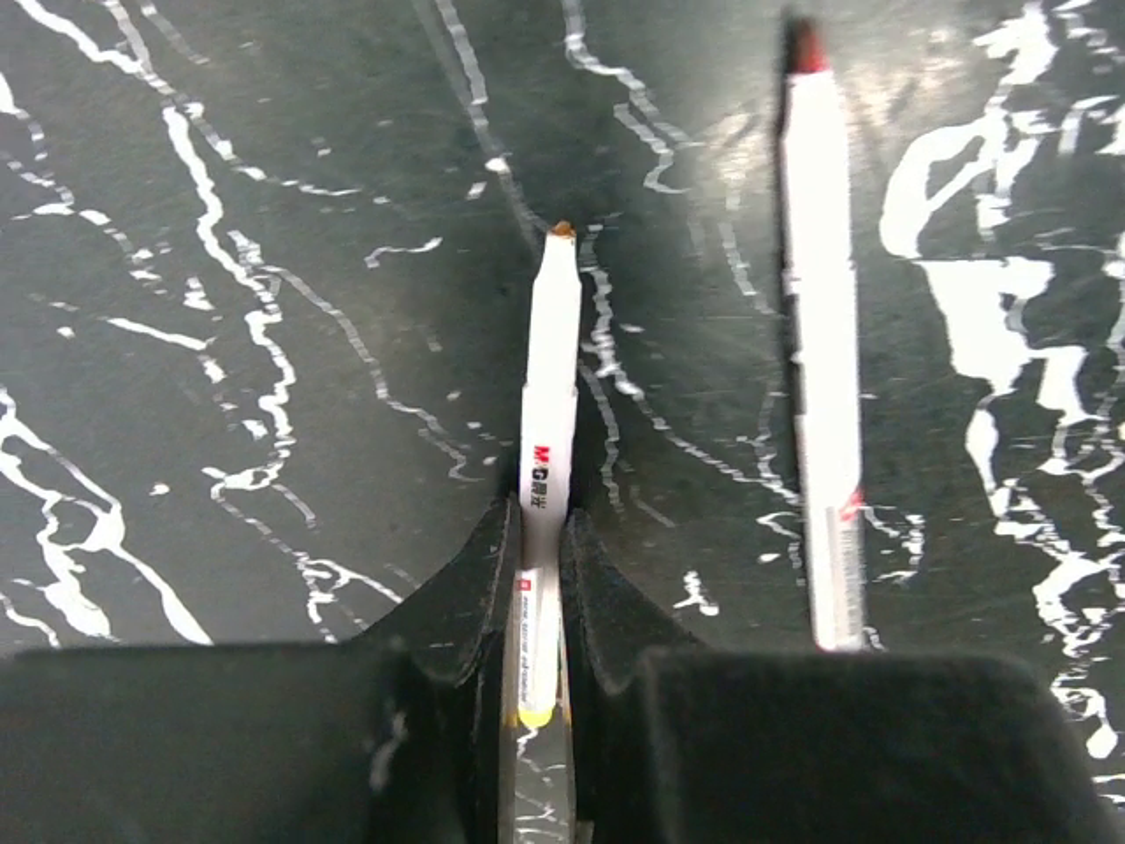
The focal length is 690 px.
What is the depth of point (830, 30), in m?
0.10
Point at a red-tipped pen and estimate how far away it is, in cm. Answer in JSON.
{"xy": [811, 60], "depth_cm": 9.2}
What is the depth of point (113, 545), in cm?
16.5
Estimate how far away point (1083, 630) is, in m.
0.16
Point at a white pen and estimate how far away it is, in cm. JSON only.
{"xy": [814, 136], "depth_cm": 9.7}
